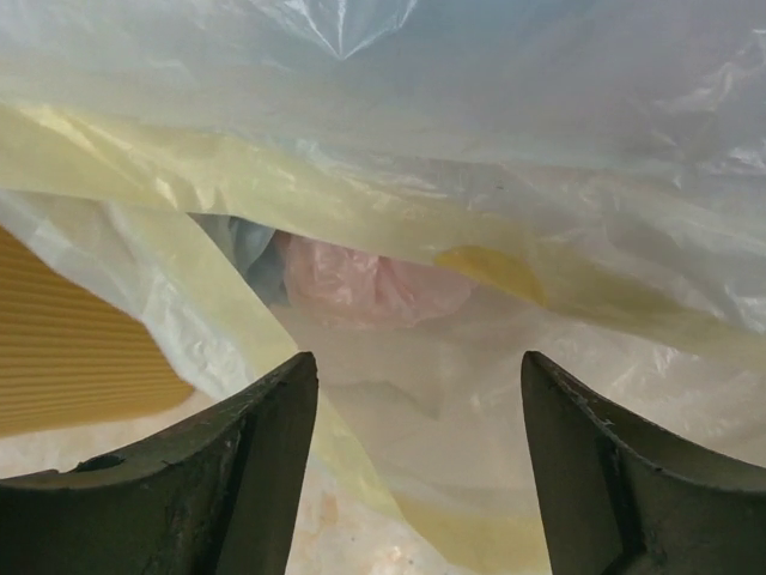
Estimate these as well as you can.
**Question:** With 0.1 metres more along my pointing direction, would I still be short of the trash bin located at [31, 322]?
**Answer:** no

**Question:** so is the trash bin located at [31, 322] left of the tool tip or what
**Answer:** yes

